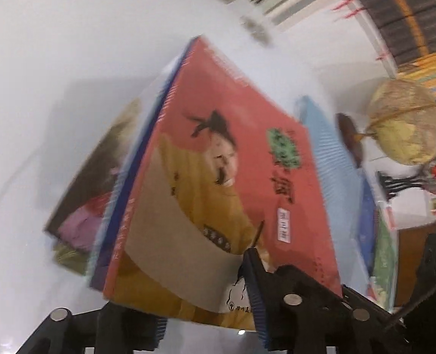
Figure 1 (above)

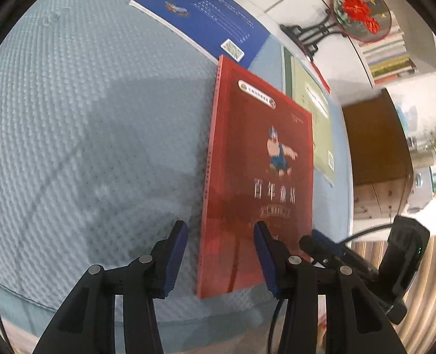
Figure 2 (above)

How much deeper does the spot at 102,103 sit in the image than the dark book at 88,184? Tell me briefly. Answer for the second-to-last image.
Roughly 3.6 centimetres farther from the camera.
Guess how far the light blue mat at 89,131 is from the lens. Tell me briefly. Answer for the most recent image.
Depth: 8.7 centimetres.
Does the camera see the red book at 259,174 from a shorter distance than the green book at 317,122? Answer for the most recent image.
Yes.
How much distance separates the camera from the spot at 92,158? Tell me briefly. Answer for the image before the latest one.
Depth: 11.7 centimetres.
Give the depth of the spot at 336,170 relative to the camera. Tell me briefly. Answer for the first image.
Looks like 35.9 centimetres.
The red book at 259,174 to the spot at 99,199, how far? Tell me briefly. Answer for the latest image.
Straight line: 12.9 centimetres.
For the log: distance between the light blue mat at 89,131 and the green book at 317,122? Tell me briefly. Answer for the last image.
roughly 33.3 centimetres
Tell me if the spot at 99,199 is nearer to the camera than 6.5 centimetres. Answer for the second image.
No.
